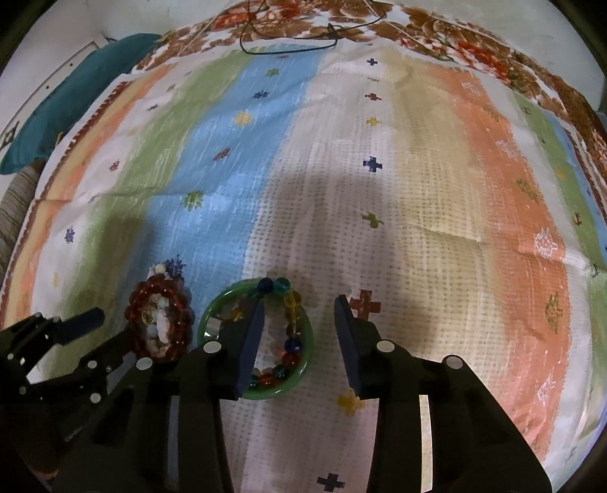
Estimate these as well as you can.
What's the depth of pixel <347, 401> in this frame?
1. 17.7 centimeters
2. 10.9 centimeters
2.
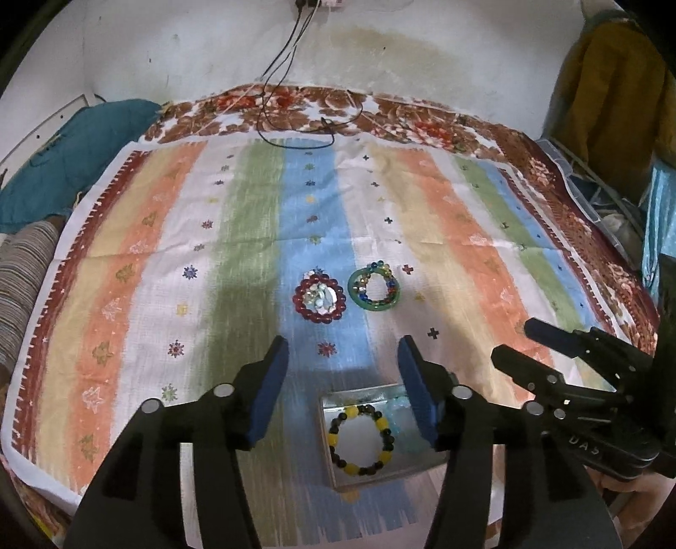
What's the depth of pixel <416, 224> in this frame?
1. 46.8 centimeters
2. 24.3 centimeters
1.
